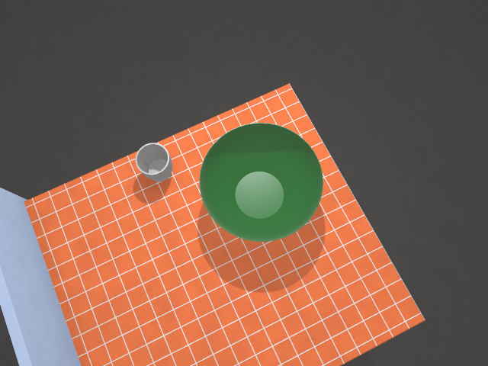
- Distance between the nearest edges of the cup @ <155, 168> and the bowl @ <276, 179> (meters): 0.088 m
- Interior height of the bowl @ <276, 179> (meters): 0.127 m
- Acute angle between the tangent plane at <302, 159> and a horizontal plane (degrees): 64°
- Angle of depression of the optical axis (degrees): 74°
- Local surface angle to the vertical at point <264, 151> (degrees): 35°
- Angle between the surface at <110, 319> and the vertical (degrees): 90°
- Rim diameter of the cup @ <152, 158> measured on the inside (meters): 0.069 m
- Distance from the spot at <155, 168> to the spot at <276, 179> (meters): 0.290 m
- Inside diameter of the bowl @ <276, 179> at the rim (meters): 0.254 m
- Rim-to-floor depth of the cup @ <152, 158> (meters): 0.080 m
